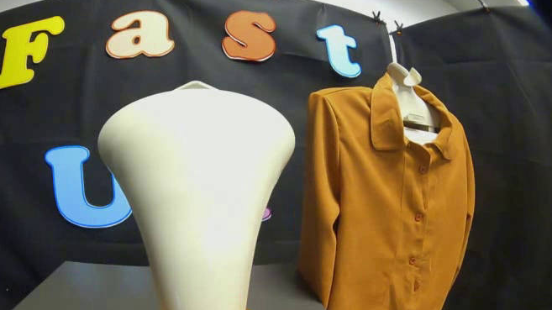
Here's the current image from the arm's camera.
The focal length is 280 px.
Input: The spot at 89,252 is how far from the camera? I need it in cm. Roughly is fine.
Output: The camera is separated from the spot at 89,252 by 72 cm.
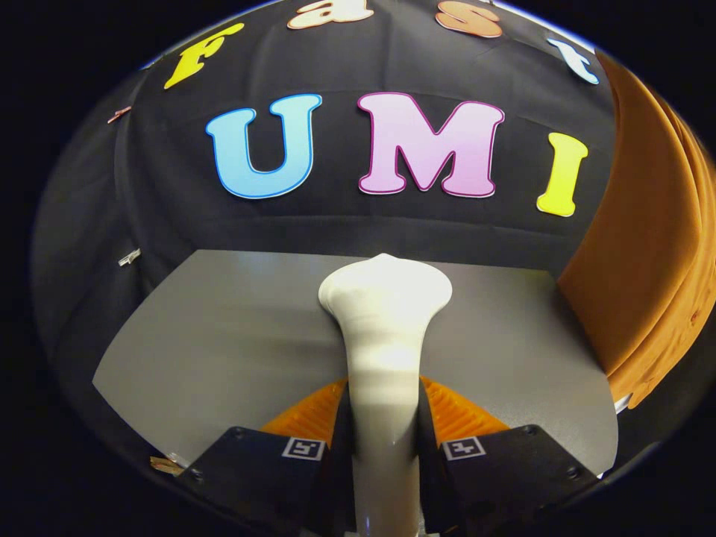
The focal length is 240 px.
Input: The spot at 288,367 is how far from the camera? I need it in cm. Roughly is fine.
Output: The camera is separated from the spot at 288,367 by 18 cm.
